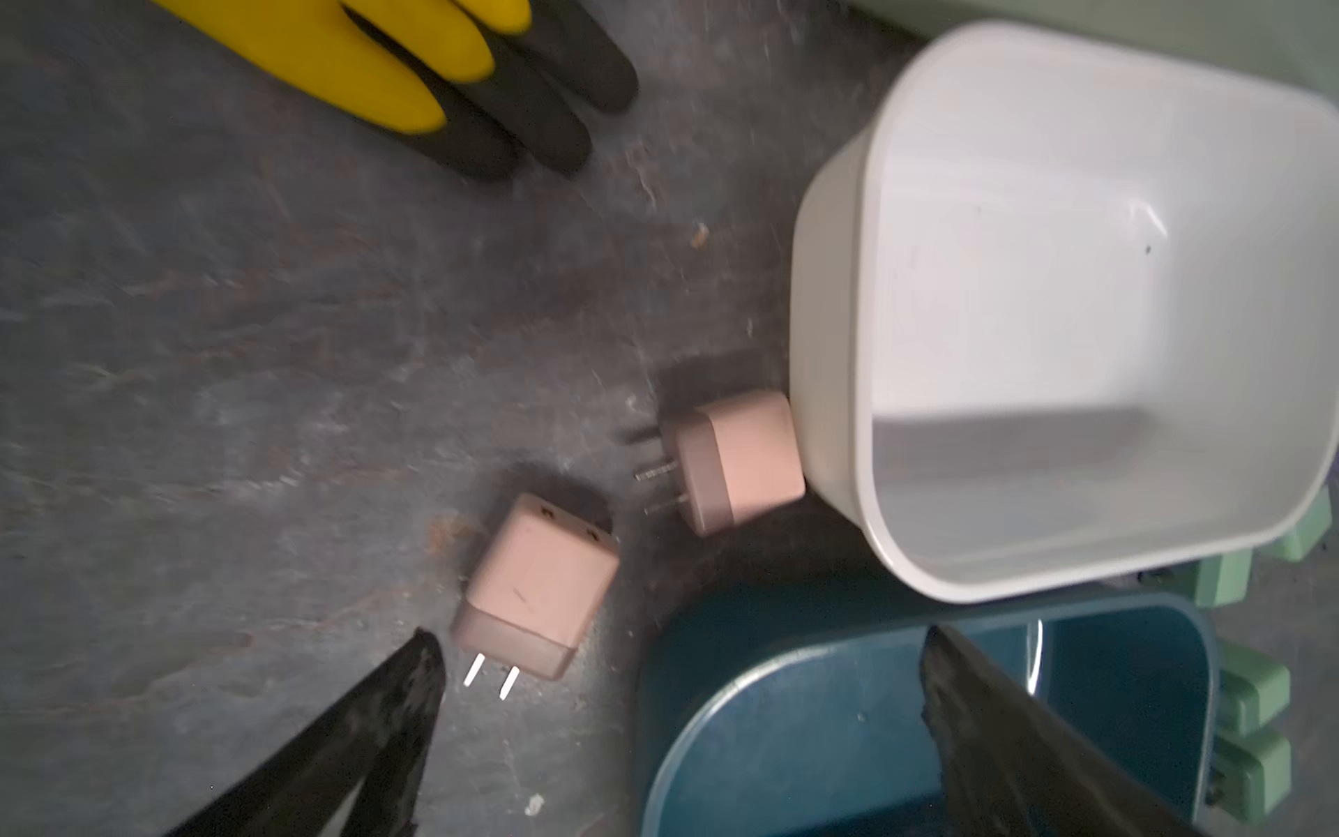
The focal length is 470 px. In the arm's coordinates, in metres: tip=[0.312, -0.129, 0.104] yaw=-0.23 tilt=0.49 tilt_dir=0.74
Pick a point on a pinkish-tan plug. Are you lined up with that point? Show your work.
Pinkish-tan plug: pixel (732, 451)
Where the gripper would land: (615, 552)
Offset right in the image ≈ 0.042 m
Offset up in the image ≈ 0.031 m
Image right, in the arm's axes = (cos(yaw), sin(yaw)) = (cos(-0.23), sin(-0.23)) = (0.974, -0.228)
Image up, in the arm's axes = (-sin(yaw), cos(yaw)) = (0.228, 0.974)
Move = offset right × image right + offset up × image up = 0.042 × (0.974, -0.228) + 0.031 × (0.228, 0.974) = (0.048, 0.021) m
Target = tip + move = (0.312, -0.129) + (0.048, 0.021) = (0.360, -0.108) m
Length of the move = √(0.048² + 0.021²) = 0.052 m
Lined up (within 0.02 m)? 0.052 ≥ 0.02, so no
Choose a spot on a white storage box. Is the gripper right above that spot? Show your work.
White storage box: pixel (1067, 277)
Where the gripper would land: (615, 552)
Offset right in the image ≈ 0.225 m
Offset up in the image ≈ 0.100 m
Image right, in the arm's axes = (cos(yaw), sin(yaw)) = (cos(-0.23), sin(-0.23)) = (0.974, -0.228)
Image up, in the arm's axes = (-sin(yaw), cos(yaw)) = (0.228, 0.974)
Move = offset right × image right + offset up × image up = 0.225 × (0.974, -0.228) + 0.100 × (0.228, 0.974) = (0.242, 0.046) m
Target = tip + move = (0.312, -0.129) + (0.242, 0.046) = (0.554, -0.083) m
Length of the move = √(0.242² + 0.046²) = 0.246 m
Lined up (within 0.02 m)? 0.246 ≥ 0.02, so no
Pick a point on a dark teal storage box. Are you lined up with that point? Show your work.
Dark teal storage box: pixel (783, 739)
Where the gripper would land: (615, 552)
Offset right in the image ≈ 0.081 m
Offset up in the image ≈ -0.099 m
Image right, in the arm's axes = (cos(yaw), sin(yaw)) = (cos(-0.23), sin(-0.23)) = (0.974, -0.228)
Image up, in the arm's axes = (-sin(yaw), cos(yaw)) = (0.228, 0.974)
Move = offset right × image right + offset up × image up = 0.081 × (0.974, -0.228) + (-0.099) × (0.228, 0.974) = (0.056, -0.115) m
Target = tip + move = (0.312, -0.129) + (0.056, -0.115) = (0.368, -0.244) m
Length of the move = √(0.056² + (-0.115)²) = 0.128 m
Lined up (within 0.02 m)? 0.128 ≥ 0.02, so no
